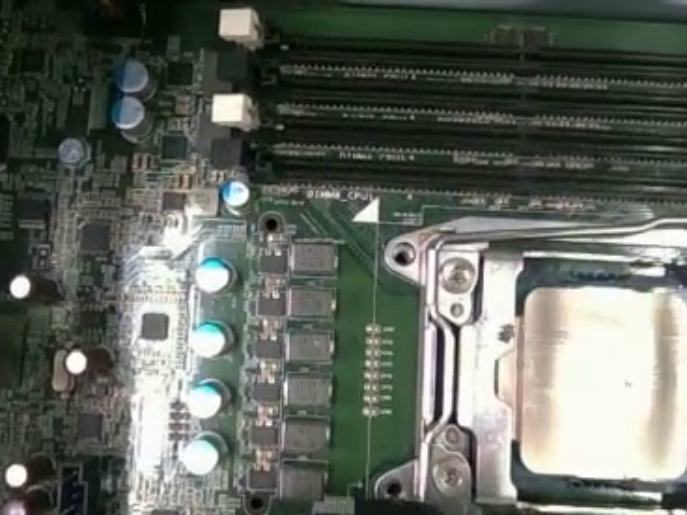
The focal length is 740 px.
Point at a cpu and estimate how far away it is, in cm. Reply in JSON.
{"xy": [607, 370], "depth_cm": 17.2}
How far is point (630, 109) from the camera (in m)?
0.185
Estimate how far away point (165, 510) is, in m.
0.175
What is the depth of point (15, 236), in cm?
18.2
